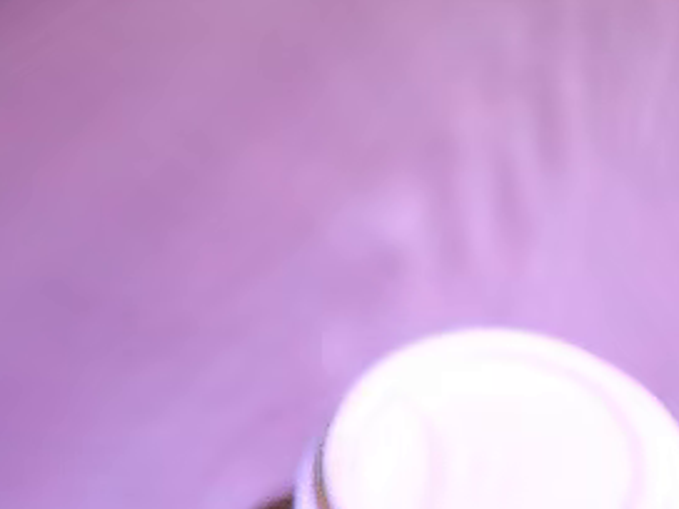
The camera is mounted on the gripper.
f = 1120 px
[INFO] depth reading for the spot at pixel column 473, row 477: 9.2 centimetres.
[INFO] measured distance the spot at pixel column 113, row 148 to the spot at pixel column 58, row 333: 4.7 centimetres.
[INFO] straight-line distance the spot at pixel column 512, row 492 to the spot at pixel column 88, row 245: 15.6 centimetres.
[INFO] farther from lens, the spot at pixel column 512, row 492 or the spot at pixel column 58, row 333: The spot at pixel column 58, row 333.
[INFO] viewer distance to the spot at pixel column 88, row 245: 23.1 centimetres.
